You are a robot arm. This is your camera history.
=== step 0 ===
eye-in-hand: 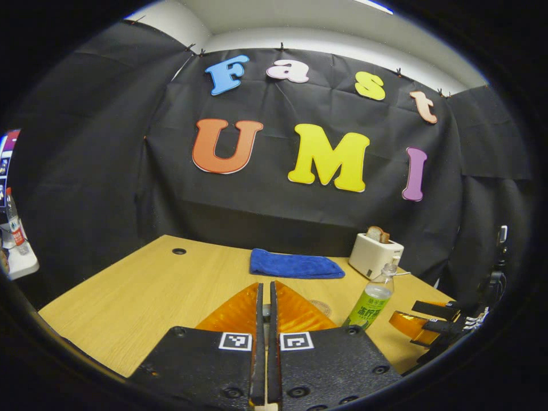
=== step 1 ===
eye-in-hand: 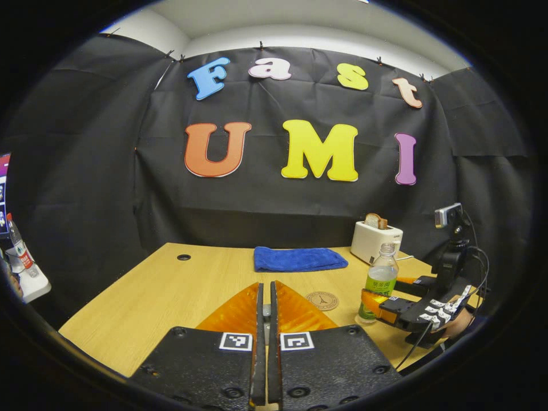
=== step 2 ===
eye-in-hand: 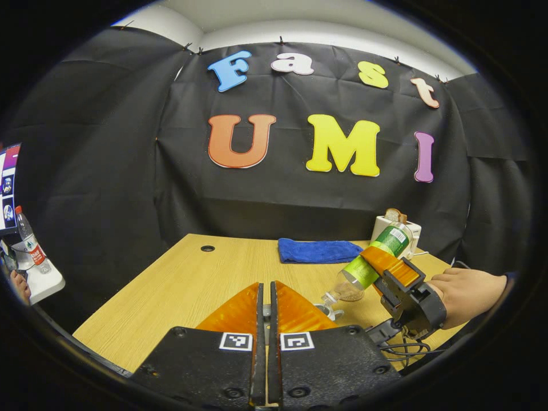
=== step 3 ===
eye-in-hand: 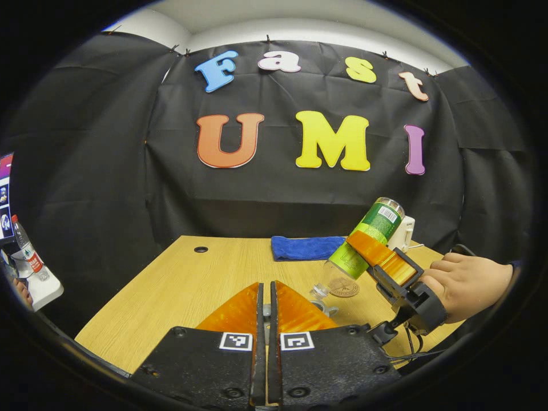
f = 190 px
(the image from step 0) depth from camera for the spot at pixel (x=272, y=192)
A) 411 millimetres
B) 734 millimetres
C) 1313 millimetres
B
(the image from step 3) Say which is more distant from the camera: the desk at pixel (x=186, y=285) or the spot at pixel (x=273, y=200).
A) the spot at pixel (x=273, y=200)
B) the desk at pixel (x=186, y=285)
A
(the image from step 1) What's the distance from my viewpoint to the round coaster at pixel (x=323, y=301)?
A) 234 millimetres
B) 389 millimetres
B
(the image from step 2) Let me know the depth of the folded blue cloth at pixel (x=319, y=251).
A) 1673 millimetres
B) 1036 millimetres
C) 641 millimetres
C
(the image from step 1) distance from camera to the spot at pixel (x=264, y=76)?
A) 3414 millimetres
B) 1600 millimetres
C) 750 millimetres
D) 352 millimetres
C
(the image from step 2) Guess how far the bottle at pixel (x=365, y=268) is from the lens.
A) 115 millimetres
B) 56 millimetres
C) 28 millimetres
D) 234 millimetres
D
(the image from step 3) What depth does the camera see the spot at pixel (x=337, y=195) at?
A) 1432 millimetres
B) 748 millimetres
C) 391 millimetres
B
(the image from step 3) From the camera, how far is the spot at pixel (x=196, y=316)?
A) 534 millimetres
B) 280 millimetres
B
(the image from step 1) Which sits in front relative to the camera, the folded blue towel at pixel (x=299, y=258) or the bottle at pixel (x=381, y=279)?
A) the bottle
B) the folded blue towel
A
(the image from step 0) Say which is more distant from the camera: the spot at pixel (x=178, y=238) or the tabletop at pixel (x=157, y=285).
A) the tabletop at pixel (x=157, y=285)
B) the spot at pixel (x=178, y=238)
B
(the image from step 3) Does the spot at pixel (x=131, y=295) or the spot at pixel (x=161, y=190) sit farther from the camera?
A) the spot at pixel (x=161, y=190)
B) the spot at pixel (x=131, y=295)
A
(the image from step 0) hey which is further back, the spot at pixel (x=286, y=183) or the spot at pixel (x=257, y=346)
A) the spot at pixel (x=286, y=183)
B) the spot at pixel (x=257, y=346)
A
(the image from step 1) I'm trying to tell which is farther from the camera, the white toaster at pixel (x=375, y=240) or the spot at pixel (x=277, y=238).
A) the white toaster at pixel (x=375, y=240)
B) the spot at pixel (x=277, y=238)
B
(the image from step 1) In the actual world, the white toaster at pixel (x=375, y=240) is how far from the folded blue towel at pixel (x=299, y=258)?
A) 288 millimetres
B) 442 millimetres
A
